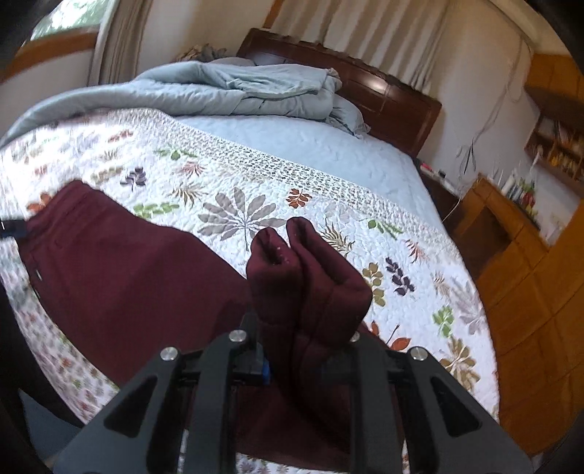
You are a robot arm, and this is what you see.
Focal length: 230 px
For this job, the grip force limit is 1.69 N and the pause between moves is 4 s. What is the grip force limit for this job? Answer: 1.69 N
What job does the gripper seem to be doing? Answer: Picking up or arranging dark cloth
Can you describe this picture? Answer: A gripper is holding up part of a dark maroon cloth over a bed with a floral cover, with a dark wooden headboard behind and brown wooden furniture to the right.
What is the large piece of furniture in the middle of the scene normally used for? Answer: Sleeping or resting
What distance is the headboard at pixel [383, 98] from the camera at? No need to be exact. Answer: 1458 mm
